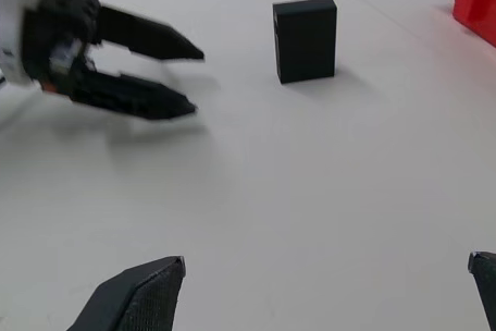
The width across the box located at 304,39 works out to 4.6 centimeters.
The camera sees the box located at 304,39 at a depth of 31.5 centimeters.
